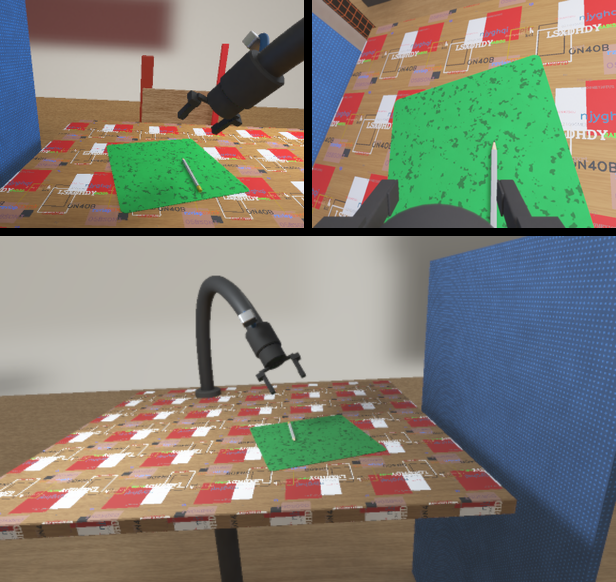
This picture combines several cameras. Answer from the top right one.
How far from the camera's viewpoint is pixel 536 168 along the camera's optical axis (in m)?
0.255

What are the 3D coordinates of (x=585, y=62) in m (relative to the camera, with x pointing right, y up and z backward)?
(0.160, 0.068, -0.285)

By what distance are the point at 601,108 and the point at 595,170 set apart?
74 millimetres

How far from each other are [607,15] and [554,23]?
0.067 m

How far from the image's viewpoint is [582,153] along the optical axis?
0.243 meters

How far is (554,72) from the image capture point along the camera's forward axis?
296 mm

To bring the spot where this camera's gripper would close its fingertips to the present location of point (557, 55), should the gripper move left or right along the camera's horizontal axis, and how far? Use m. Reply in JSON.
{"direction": "right", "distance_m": 0.145}

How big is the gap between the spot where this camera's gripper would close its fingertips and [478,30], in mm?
314

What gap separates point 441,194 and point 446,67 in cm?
21.4

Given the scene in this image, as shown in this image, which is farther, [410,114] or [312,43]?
[312,43]

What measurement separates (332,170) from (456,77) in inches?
11.23

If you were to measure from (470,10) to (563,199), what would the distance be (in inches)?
14.30

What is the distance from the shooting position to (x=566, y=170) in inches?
9.51

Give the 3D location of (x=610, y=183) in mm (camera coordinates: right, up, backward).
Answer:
(151, -72, -222)

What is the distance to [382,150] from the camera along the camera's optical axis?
1.202 ft

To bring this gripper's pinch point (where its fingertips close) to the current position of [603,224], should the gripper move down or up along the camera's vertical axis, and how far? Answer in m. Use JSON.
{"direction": "down", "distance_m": 0.053}

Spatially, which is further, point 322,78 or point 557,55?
point 322,78

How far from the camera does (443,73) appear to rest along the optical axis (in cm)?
38.1

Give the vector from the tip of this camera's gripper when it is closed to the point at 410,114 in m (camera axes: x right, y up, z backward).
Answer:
(-0.082, 0.056, -0.215)

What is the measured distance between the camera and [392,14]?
2.372 m

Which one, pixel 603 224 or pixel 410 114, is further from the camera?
pixel 410 114

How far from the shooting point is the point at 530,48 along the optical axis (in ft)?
1.079

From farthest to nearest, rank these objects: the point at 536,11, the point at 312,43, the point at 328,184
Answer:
the point at 312,43 → the point at 328,184 → the point at 536,11

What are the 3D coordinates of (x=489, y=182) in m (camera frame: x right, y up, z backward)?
(0.033, -0.086, -0.271)

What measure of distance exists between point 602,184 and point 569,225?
0.055 meters

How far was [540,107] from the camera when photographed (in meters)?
0.283

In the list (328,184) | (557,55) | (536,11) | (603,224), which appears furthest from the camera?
(328,184)
